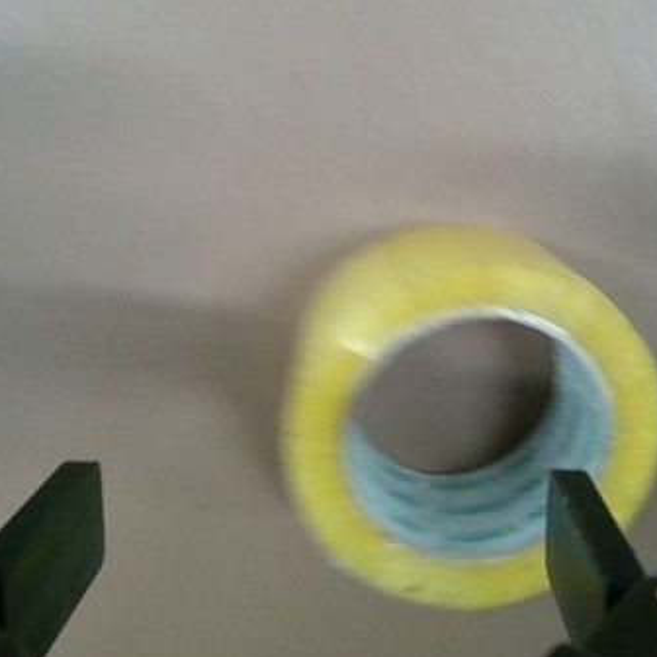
what sideways move puts the gripper in line with the tape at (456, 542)? 3.6cm right.
How far must I push the gripper forward so the fingertips line up with the tape? Close to 6.9cm.
